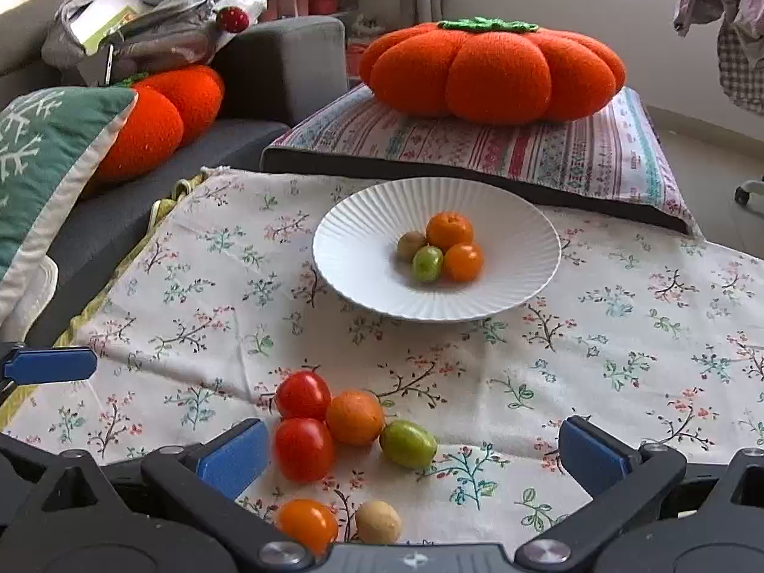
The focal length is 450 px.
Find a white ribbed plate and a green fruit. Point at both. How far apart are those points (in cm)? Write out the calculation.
White ribbed plate: pixel (357, 245), depth ≈ 39.8 cm
Green fruit: pixel (409, 443), depth ≈ 25.8 cm
Gap in the image plane ≈ 14.7 cm
Depth gap = 39.8 − 25.8 = 14.0 cm
Distance = √(gap in the image plane² + depth gap²) = √(14.7² + 14.0²) = 20.3 cm
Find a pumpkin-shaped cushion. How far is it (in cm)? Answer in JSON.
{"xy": [492, 73], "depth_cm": 43.6}
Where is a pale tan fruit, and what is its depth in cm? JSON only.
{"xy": [378, 521], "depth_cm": 22.4}
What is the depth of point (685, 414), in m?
0.283
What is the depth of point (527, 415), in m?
0.291
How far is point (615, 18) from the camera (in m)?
1.459
